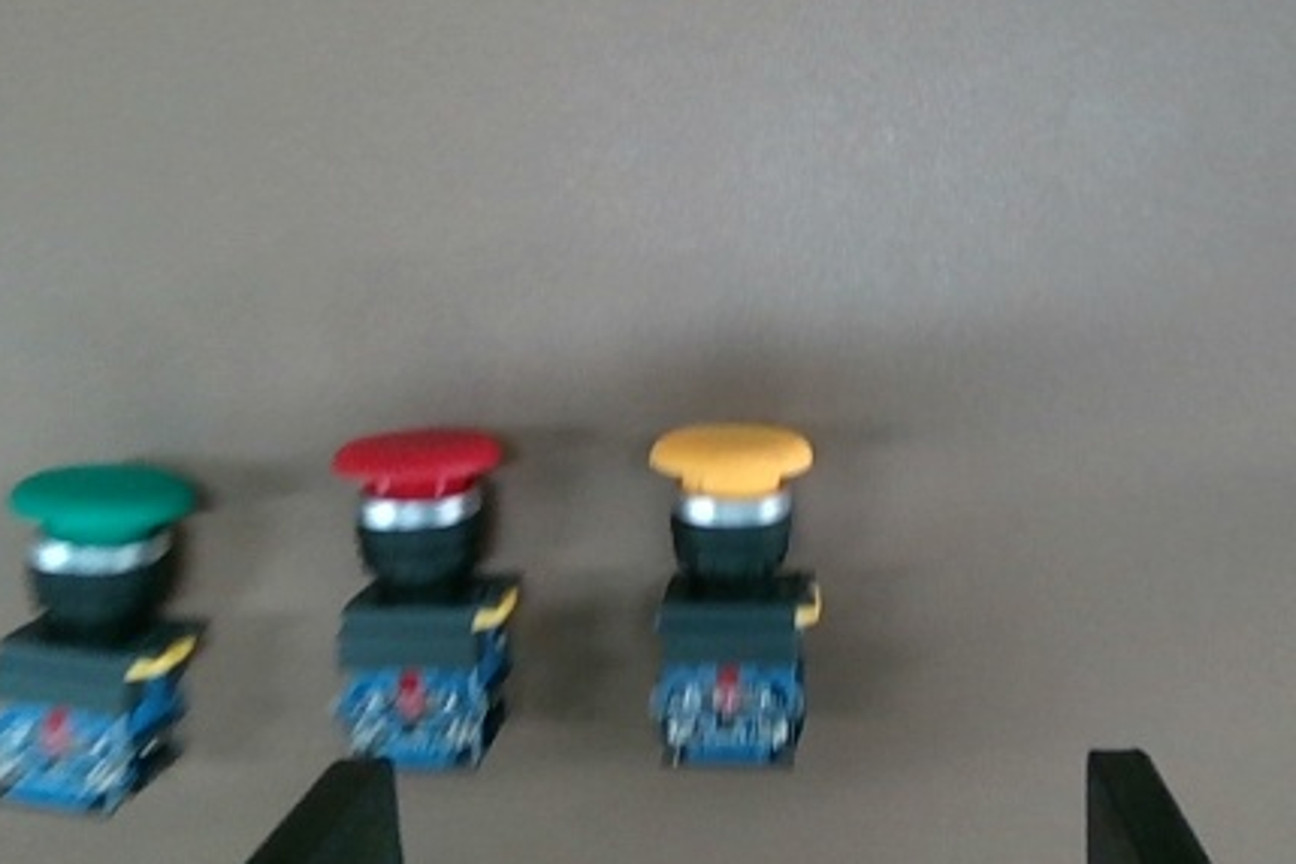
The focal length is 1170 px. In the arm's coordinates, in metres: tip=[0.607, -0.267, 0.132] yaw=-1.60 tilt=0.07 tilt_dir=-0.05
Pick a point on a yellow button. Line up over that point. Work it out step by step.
Yellow button: pixel (729, 590)
Going straight down, the gripper lands at: (769, 572)
Error right in the picture ≈ -0.010 m
Error up in the picture ≈ -0.004 m
Picture right, in the arm's axes = (cos(yaw), sin(yaw)) = (cos(-1.60), sin(-1.60)) = (-0.029, -1.000)
Picture up, in the arm's axes = (-sin(yaw), cos(yaw)) = (1.000, -0.029)
Move = error right × picture right + error up × picture up = -0.010 × (-0.029, -1.000) + (-0.004) × (1.000, -0.029) = (-0.004, 0.010) m
Goal = tip + move = (0.607, -0.267) + (-0.004, 0.010) = (0.603, -0.257) m
Distance to move = √((-0.004)² + 0.010²) = 0.011 m
Lined up already (within 0.02 m)? 0.011 < 0.02, so yes
